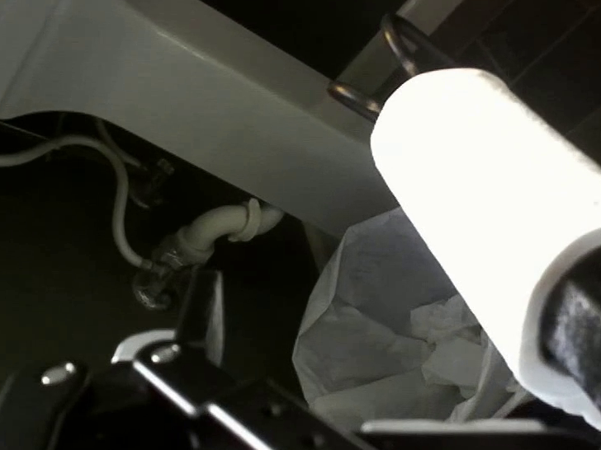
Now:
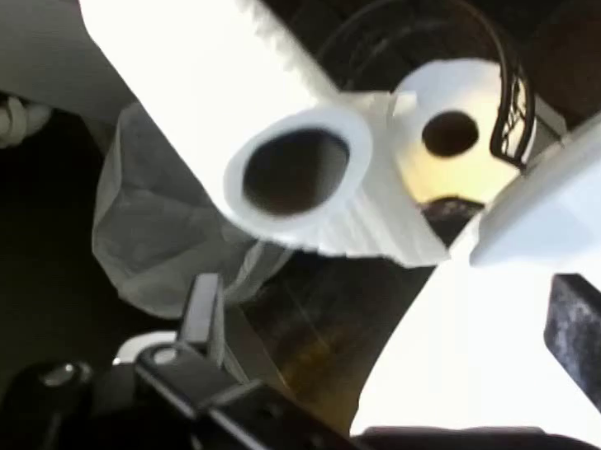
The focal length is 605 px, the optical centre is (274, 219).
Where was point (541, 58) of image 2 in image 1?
out of view
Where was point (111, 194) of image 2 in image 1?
[321, 306]
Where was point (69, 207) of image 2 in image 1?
[276, 306]
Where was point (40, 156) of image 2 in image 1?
[259, 252]
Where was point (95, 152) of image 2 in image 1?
[308, 256]
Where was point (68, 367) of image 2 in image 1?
on the gripper
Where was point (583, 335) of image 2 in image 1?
on the gripper
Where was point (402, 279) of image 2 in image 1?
out of view
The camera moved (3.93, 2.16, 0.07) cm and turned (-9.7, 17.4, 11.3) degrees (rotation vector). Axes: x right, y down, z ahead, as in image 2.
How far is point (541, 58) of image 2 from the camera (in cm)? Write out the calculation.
Match in image 1: out of view, so can't triangulate
Depth ≈ 72.4 cm
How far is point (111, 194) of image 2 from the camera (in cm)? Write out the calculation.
Match in image 1: (321, 306)
Lens distortion: small
Corrected for the turn = (321, 306) rotated by (9.7, -17.4, -11.3) degrees = (142, 211)
Disparity in x = 142 - 111 = 31 px
Pixels from centre = 142 - 274 = -132 px
Depth = (focal length * move right - pixels from centre * move ahead) / disparity = (605 * 3.93 - (-132) * 0.07) / 31 = (2377.65 - (-9.24)) / 31 = 2386.89 / 31 = 77.0 cm
